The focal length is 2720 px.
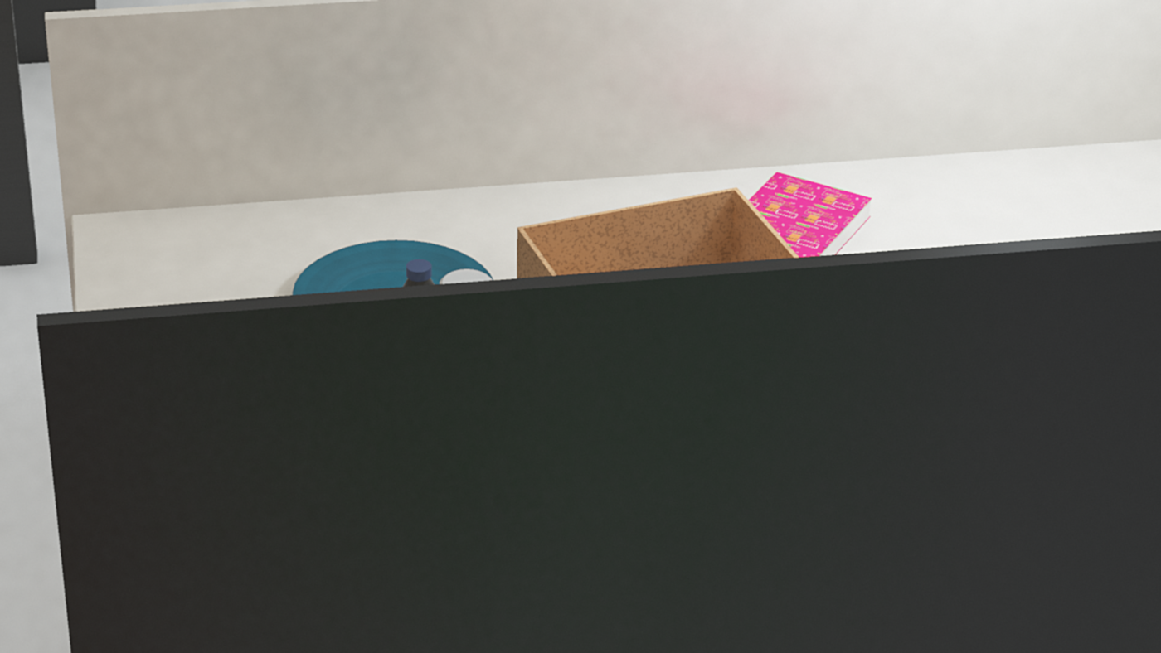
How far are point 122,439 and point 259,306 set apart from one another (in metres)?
0.186

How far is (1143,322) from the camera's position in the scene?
265.1 centimetres

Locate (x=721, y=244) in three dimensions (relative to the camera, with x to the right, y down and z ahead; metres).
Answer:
(0.182, -0.106, 3.513)

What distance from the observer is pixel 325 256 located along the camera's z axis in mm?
3510

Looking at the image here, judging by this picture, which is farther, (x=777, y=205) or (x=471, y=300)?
(x=777, y=205)

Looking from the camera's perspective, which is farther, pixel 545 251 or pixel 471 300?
pixel 545 251

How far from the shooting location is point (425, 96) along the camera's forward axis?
11.881ft

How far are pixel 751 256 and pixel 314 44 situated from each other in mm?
636

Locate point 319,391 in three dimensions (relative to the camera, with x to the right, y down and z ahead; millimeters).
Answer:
(-242, 60, 2526)

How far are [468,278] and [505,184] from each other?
0.459 meters

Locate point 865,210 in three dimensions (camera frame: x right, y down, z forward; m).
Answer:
(0.381, -0.155, 3.640)

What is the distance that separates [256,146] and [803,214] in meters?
0.731

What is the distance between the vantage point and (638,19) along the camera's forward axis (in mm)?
3615

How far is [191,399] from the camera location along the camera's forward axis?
2507mm

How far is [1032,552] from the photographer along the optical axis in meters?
2.784

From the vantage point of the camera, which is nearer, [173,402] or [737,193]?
[173,402]

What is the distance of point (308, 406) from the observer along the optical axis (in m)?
2.533

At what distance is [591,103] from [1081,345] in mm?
1167

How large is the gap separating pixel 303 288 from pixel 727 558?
92.6 cm

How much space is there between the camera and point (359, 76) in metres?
3.588

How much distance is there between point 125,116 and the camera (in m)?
3.560
